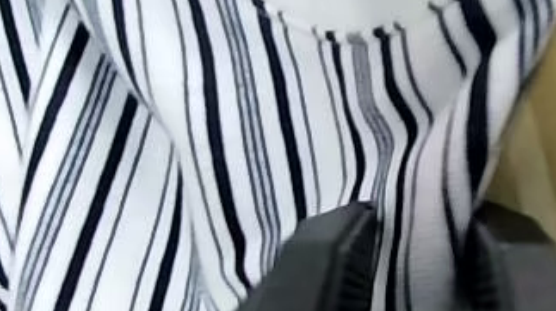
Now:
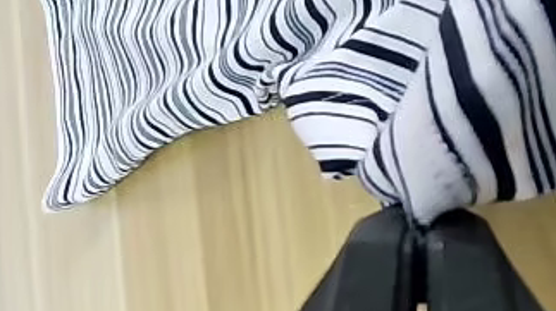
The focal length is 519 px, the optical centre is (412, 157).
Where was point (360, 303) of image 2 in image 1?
on the gripper
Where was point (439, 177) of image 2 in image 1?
moved
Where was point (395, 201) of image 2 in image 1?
moved
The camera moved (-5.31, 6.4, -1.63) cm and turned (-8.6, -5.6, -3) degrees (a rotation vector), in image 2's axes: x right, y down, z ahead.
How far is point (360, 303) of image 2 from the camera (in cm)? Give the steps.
Same point in image 1: it moves with the camera, so can't triangulate
Estimated depth ≈ 6.6 cm
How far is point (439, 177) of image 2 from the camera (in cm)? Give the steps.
Same point in image 1: it moved, so can't triangulate
Estimated depth ≈ 8.2 cm
